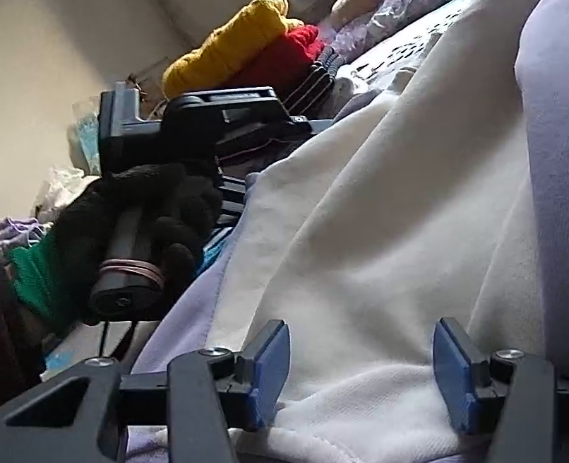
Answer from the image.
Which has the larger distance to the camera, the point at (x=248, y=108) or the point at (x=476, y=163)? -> the point at (x=248, y=108)
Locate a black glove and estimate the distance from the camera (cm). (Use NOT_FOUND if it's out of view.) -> (x=85, y=240), 34.8 cm
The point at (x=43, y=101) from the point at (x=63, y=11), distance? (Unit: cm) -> approx. 46.8 cm
